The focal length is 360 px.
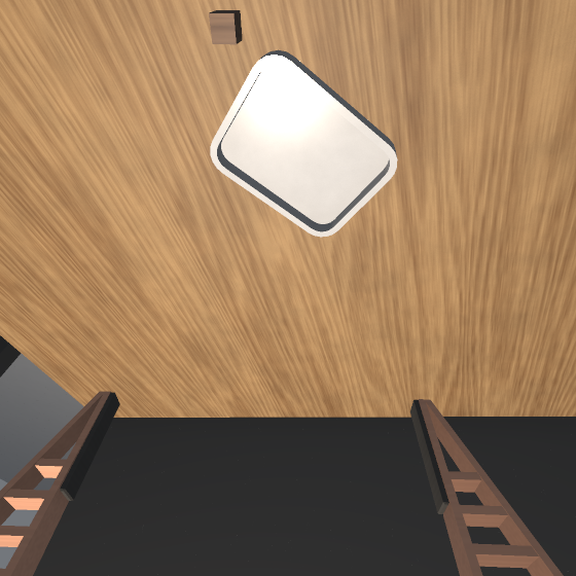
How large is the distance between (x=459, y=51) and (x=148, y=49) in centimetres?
24.4

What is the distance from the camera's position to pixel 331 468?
0.62 metres

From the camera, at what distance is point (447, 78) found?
0.922 feet

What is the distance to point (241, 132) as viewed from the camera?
330 mm

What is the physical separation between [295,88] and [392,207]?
142mm

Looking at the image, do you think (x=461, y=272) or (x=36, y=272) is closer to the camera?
(x=461, y=272)

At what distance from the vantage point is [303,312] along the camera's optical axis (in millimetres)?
481

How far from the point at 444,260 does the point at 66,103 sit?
407 mm

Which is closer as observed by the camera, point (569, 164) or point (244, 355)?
point (569, 164)

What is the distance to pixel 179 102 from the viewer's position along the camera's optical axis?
1.061 feet

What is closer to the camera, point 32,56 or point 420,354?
point 32,56

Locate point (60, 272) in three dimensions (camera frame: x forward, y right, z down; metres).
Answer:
(0.501, -0.314, -0.022)

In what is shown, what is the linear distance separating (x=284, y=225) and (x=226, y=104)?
0.13 m

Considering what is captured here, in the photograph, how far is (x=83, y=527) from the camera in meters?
0.67

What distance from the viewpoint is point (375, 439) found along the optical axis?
63.5cm

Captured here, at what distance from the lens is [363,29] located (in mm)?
268

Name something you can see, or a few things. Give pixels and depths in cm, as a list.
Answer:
- tray (301, 146): 33.0 cm
- block (225, 27): 26.4 cm

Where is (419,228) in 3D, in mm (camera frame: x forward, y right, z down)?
(372, 134, -61)
